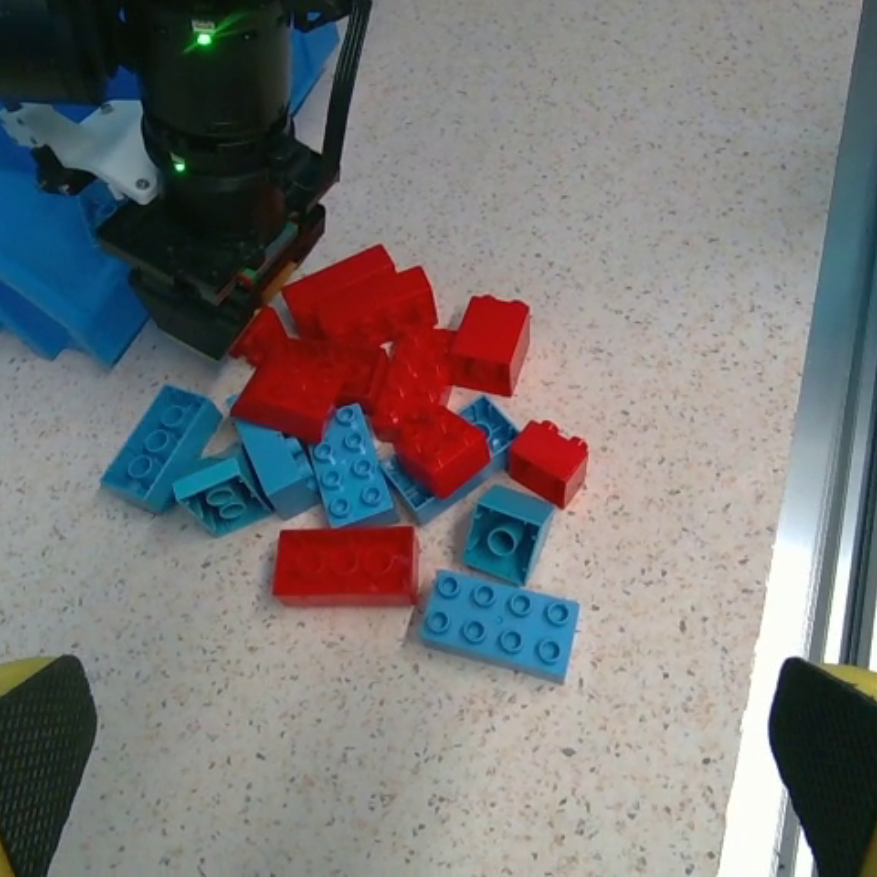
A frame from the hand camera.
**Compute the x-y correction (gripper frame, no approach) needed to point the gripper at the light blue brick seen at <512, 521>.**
3.7 centimetres to the right, 10.7 centimetres down

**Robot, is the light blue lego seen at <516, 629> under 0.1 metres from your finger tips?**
no

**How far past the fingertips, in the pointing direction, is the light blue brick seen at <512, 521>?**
roughly 20.3 centimetres

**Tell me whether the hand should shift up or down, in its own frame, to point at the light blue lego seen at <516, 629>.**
down

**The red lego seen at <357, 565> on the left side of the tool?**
yes

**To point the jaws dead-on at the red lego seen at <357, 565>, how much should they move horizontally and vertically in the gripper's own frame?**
3.3 centimetres to the left, 12.5 centimetres down

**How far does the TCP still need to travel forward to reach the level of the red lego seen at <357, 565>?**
roughly 19.2 centimetres

